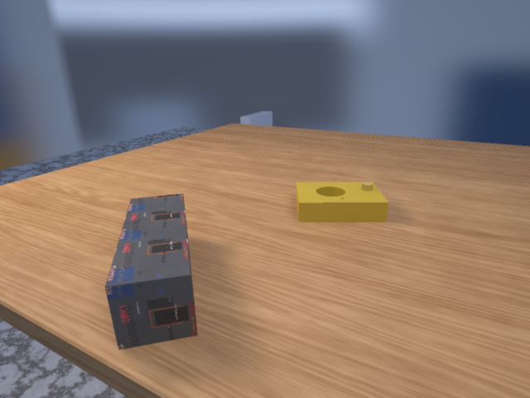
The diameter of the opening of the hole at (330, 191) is 4.8 centimeters.
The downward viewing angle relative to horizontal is 21°.
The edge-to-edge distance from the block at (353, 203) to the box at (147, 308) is 17.1 centimeters.
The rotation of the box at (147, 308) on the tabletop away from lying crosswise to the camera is 76°.
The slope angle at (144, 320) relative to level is 90°.
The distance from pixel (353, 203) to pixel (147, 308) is 34.5 centimeters.
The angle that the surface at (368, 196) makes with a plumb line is 90°.
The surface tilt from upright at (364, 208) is 0°.
